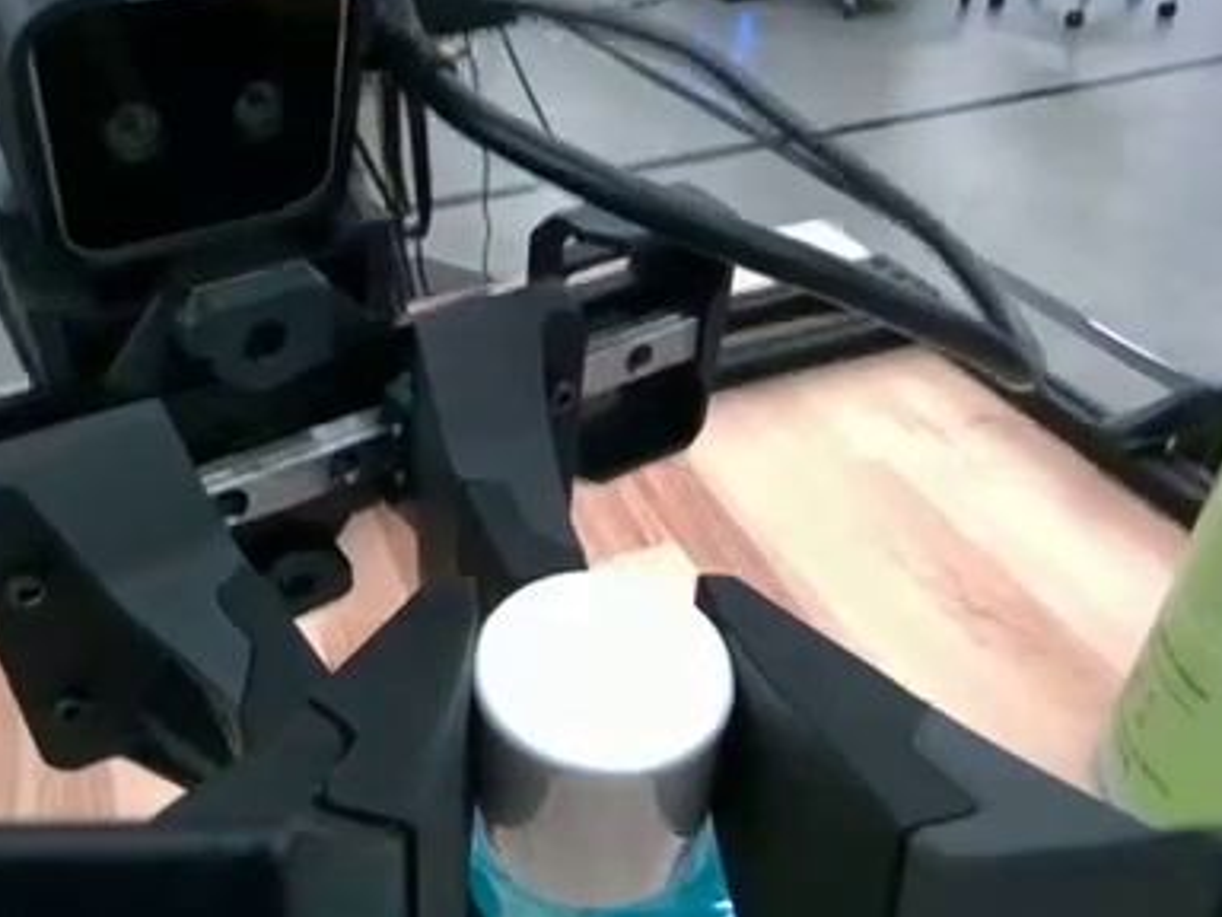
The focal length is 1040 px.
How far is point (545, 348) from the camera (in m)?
0.17
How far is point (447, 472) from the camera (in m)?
0.16
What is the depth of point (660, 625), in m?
0.09
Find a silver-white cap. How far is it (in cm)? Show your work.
Location: (603, 670)
Opposite edges: (604, 574), (604, 905)
Apparent span = 905 - 574 = 331 px
True span ≈ 2.9 cm
Depth = focal length * true span / apparent span = 1040 * 2.9 / 331 = 9.1 cm
